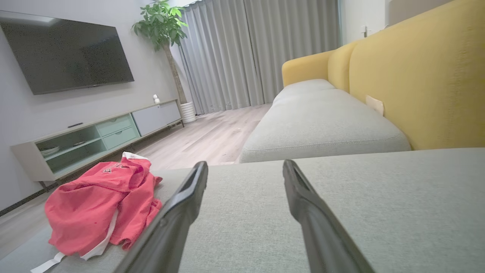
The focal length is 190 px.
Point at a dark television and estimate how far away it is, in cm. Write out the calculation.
Pixel: (68, 53)
Edge pixels: (62, 19), (71, 89)
Size in pixels = √((71 − 62)² + (89 − 19)²) = 71 px
Physical size ≈ 74.2 cm
Distance = focal length × physical size ÷ size in pixels = 190 × 74.2 ÷ 71 = 198.6 cm
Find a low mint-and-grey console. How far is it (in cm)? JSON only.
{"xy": [95, 140], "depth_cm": 190.5}
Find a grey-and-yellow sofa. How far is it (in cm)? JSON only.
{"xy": [322, 121], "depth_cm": 71.0}
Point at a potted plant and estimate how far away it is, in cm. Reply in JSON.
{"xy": [163, 22], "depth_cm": 290.3}
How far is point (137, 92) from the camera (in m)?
2.83
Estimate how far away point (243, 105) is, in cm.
393.4
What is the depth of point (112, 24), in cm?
247.7
